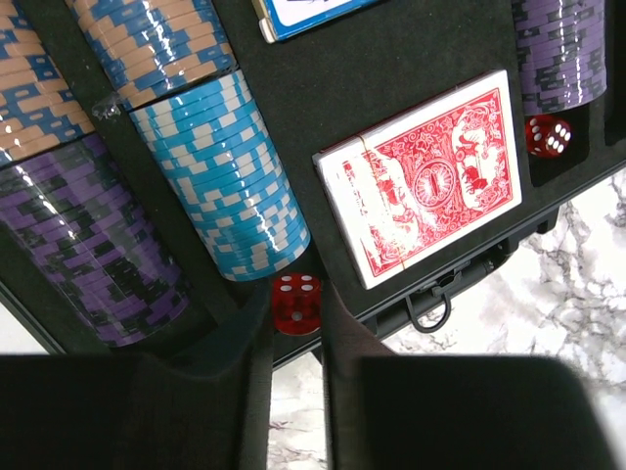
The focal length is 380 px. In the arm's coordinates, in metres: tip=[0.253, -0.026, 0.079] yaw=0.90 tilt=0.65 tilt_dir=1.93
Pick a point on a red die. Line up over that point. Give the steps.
Red die: pixel (296, 293)
Spot straight below the gripper: (298, 288)
Gap right in the image ≈ -0.004 m
Gap up in the image ≈ 0.003 m
Image right, in the arm's axes = (cos(yaw), sin(yaw)) = (cos(0.90), sin(0.90)) = (0.622, 0.783)
Image up, in the arm's axes = (-sin(yaw), cos(yaw)) = (-0.783, 0.622)
Move = gap right × image right + gap up × image up = -0.004 × (0.622, 0.783) + 0.003 × (-0.783, 0.622) = (-0.005, -0.001) m
Goal = tip + move = (0.253, -0.026) + (-0.005, -0.001) = (0.248, -0.027) m
Distance to move = √((-0.005)² + (-0.001)²) = 0.005 m
Lined up to begin with (within 0.02 m)? 0.005 < 0.02, so yes
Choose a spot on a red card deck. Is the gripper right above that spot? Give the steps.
Red card deck: pixel (423, 178)
Spot straight below the gripper: (298, 288)
Gap right in the image ≈ 0.058 m
Gap up in the image ≈ 0.037 m
Image right, in the arm's axes = (cos(yaw), sin(yaw)) = (cos(0.90), sin(0.90)) = (0.622, 0.783)
Image up, in the arm's axes = (-sin(yaw), cos(yaw)) = (-0.783, 0.622)
Move = gap right × image right + gap up × image up = 0.058 × (0.622, 0.783) + 0.037 × (-0.783, 0.622) = (0.007, 0.068) m
Goal = tip + move = (0.253, -0.026) + (0.007, 0.068) = (0.260, 0.042) m
Distance to move = √(0.007² + 0.068²) = 0.068 m
Lined up (within 0.02 m)? 0.068 ≥ 0.02, so no
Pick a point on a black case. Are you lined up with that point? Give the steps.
Black case: pixel (323, 85)
Spot straight below the gripper: (298, 288)
Gap right in the image ≈ 0.015 m
Gap up in the image ≈ 0.074 m
Image right, in the arm's axes = (cos(yaw), sin(yaw)) = (cos(0.90), sin(0.90)) = (0.622, 0.783)
Image up, in the arm's axes = (-sin(yaw), cos(yaw)) = (-0.783, 0.622)
Move = gap right × image right + gap up × image up = 0.015 × (0.622, 0.783) + 0.074 × (-0.783, 0.622) = (-0.049, 0.058) m
Goal = tip + move = (0.253, -0.026) + (-0.049, 0.058) = (0.204, 0.032) m
Distance to move = √((-0.049)² + 0.058²) = 0.076 m
Lined up (within 0.02 m)? 0.076 ≥ 0.02, so no
